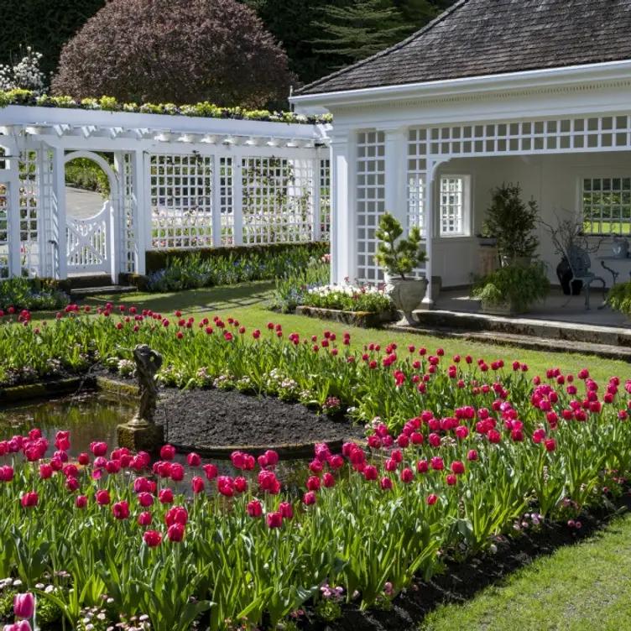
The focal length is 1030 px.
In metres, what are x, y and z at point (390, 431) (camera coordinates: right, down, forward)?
(0.58, 0.90, 7.93)

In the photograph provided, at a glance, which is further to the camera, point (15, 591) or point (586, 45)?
point (586, 45)

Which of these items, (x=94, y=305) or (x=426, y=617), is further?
(x=94, y=305)

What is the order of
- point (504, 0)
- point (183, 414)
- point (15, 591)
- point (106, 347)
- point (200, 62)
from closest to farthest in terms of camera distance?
1. point (15, 591)
2. point (183, 414)
3. point (106, 347)
4. point (504, 0)
5. point (200, 62)

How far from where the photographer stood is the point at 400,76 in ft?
46.5

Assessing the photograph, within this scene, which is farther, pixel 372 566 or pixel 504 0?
pixel 504 0

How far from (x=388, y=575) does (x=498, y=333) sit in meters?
8.54

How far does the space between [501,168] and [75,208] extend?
18471mm

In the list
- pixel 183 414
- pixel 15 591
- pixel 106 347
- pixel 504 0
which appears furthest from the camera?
pixel 504 0

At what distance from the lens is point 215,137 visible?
67.1ft

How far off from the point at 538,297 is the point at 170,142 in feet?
29.8

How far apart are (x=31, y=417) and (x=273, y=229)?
1311cm

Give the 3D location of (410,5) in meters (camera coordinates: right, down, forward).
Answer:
(3.75, -12.20, 40.38)

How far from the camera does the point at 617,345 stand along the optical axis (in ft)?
39.0

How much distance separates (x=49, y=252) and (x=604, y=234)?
9.44 metres

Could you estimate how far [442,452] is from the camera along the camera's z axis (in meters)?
6.26

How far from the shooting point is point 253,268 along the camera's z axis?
2055cm

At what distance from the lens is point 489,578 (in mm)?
5172

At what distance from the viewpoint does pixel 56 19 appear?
3838 centimetres

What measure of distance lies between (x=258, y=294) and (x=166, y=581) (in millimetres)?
13731

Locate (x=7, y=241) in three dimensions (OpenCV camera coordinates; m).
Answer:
(-5.19, -1.25, 17.31)

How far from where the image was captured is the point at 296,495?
22.6ft

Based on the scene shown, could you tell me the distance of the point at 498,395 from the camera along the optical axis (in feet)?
25.2
